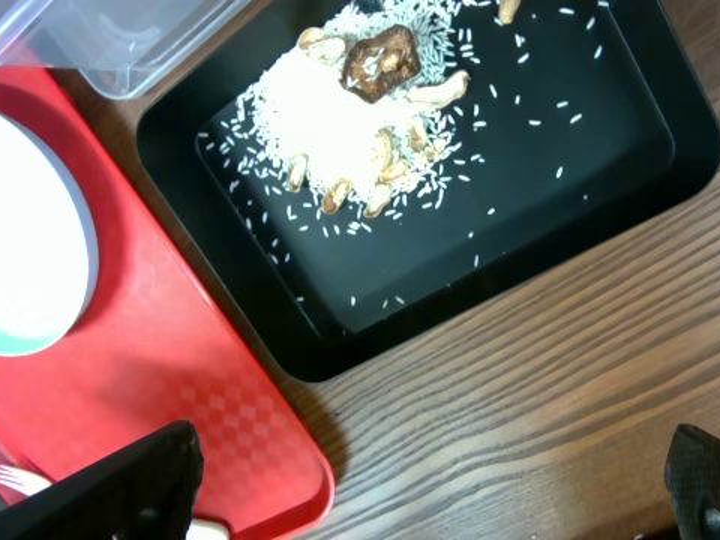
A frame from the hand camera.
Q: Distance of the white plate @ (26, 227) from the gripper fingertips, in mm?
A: 391 millimeters
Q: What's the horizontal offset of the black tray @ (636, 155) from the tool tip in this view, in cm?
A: 10.9 centimeters right
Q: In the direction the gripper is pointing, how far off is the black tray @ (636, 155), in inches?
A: 7.6 inches
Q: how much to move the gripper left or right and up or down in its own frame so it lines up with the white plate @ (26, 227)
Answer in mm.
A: 294 millimeters left; 45 millimeters down
